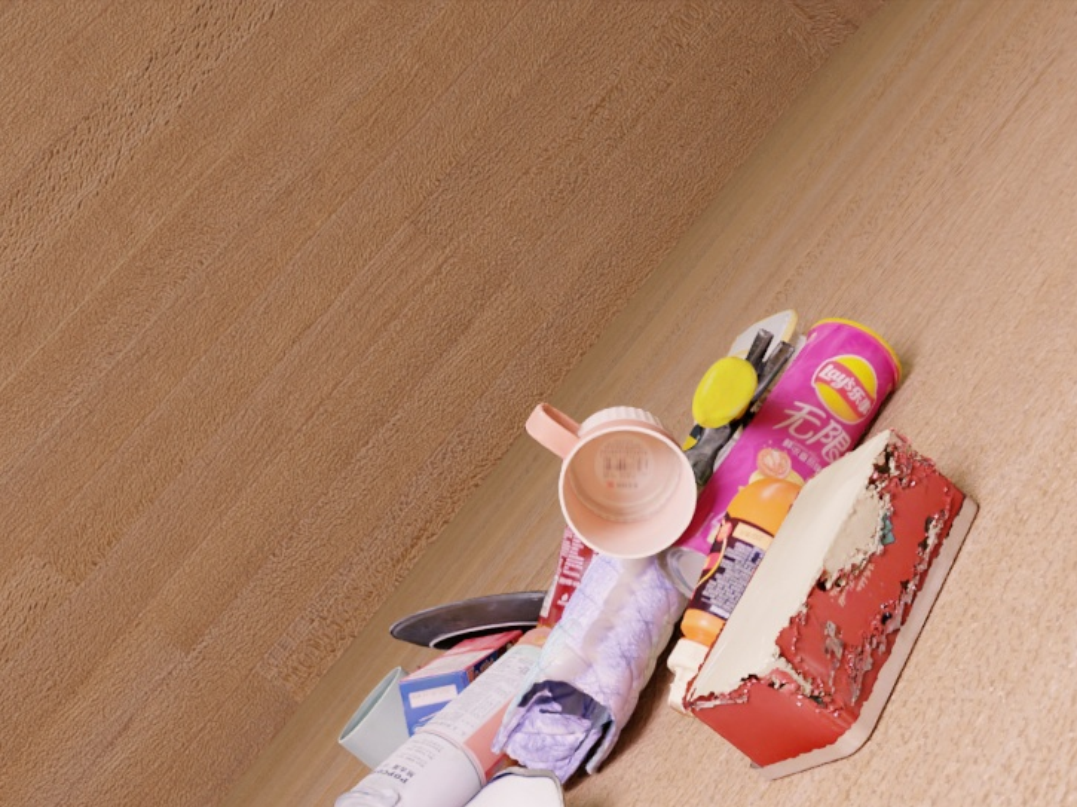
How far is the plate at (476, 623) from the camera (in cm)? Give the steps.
Endpoints: (389, 633), (545, 598)
True span ≈ 14.6 cm
Span in pixels = √((545 − 389)² + (633 − 598)²) = 160 px
Focal length ≈ 1360 px
Distance from the camera = focal length × true span ÷ span in pixels = 1360 × 14.6 ÷ 160 = 124.1 cm
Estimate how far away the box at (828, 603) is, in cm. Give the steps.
Endpoints: (925, 457), (750, 762)
True span ≈ 17.3 cm
Span in pixels = √((925 − 750)² + (762 − 457)²) = 352 px
Distance from the camera = focal length × true span ÷ span in pixels = 1360 × 17.3 ÷ 352 = 66.8 cm
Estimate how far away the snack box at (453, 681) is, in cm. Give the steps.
Endpoints: (406, 730), (522, 631)
True span ≈ 12.5 cm
Span in pixels = √((522 − 406)² + (730 − 631)²) = 153 px
Distance from the camera = focal length × true span ÷ span in pixels = 1360 × 12.5 ÷ 153 = 111.1 cm
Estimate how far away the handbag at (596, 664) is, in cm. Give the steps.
Endpoints: (683, 548), (556, 779)
True span ≈ 18.1 cm
Span in pixels = √((683 − 556)² + (779 − 548)²) = 264 px
Distance from the camera = focal length × true span ÷ span in pixels = 1360 × 18.1 ÷ 264 = 93.2 cm
